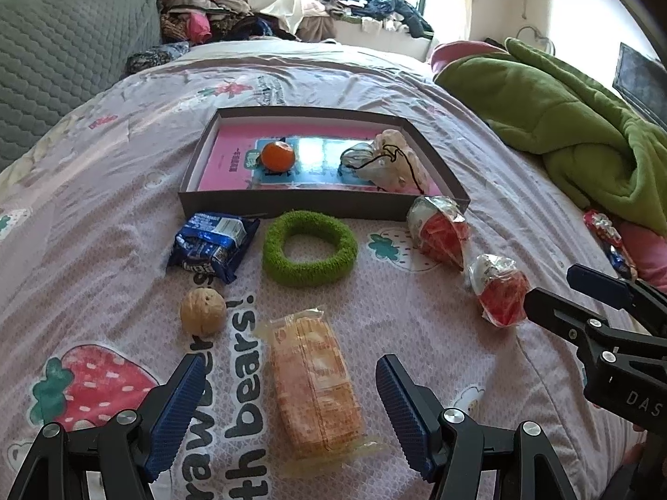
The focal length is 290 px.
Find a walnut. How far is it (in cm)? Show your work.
Location: (203, 307)
Edges: (203, 287), (203, 335)
Size in the image = 335 - 287 = 48 px
Physical size ≈ 3.2 cm
Depth = focal length · physical size / size in the image = 290 · 3.2 / 48 = 19.3 cm
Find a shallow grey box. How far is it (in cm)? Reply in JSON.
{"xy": [250, 202], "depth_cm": 25.3}
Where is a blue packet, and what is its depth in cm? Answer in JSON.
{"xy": [211, 243], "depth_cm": 21.2}
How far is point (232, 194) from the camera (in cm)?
24.6
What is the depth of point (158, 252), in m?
0.23
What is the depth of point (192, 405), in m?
0.10
